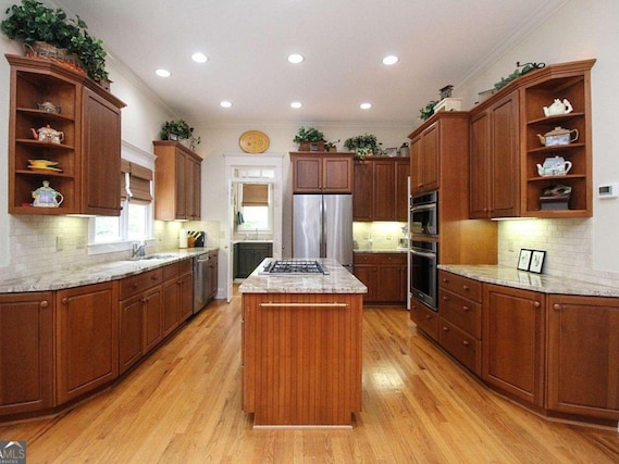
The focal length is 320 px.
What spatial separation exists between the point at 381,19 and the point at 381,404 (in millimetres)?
3146

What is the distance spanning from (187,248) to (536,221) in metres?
4.63

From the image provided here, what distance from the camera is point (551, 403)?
7.21 ft

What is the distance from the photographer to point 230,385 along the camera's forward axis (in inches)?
105

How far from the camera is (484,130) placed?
3.12m

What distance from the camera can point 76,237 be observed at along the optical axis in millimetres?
2945

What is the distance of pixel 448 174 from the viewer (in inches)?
135

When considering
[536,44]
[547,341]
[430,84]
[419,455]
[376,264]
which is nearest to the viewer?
[419,455]

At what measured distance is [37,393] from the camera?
2092 mm

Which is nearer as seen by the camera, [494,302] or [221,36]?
[494,302]

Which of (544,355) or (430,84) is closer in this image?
(544,355)

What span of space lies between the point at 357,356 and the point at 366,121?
452 cm

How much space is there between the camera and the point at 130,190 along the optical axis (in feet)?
12.6

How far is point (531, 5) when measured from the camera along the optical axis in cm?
266

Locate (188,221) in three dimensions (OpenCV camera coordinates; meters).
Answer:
(-2.02, -0.18, 5.36)

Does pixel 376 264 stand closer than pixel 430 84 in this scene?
No

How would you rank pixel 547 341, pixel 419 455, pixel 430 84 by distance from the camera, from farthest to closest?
1. pixel 430 84
2. pixel 547 341
3. pixel 419 455

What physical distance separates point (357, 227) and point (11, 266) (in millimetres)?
4590

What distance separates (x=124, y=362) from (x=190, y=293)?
65.4 inches

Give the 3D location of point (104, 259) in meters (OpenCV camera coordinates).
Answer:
(-2.15, 0.29, 3.37)

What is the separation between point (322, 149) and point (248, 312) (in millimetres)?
3751

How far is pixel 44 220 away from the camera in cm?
256

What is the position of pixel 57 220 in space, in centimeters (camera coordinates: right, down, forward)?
(-214, -10, 271)
